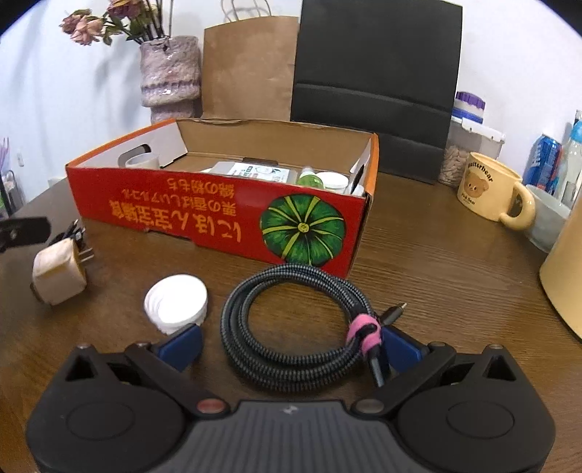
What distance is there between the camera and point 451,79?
284 millimetres

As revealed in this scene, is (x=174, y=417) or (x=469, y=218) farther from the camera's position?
(x=469, y=218)

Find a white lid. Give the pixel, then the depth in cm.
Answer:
(175, 303), 15.8 cm

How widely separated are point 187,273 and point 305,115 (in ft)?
1.083

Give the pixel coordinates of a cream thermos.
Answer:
(564, 284)

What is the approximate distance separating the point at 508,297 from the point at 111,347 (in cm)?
33.0

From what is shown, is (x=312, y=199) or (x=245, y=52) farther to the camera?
(x=245, y=52)

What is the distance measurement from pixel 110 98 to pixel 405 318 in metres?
0.900

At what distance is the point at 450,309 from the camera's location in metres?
0.185

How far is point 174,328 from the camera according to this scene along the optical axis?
0.495 feet

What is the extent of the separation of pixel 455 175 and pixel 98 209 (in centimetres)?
52.5

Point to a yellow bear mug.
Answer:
[487,187]

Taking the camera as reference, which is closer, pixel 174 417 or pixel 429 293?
pixel 174 417

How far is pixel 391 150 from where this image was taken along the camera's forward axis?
38.7cm

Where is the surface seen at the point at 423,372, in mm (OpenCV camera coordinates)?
(39, 33, 69)

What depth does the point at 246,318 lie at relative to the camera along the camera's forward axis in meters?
0.163

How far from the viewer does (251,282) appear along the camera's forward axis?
0.180 metres

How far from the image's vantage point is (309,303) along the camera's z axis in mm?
184

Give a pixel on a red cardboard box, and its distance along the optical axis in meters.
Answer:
[204,207], 0.195 meters

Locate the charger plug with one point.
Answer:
(58,271)

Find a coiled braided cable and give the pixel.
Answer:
[295,324]

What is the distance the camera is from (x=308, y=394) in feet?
0.436

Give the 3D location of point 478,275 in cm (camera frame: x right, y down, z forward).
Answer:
(18.1, 1.3, 21.8)
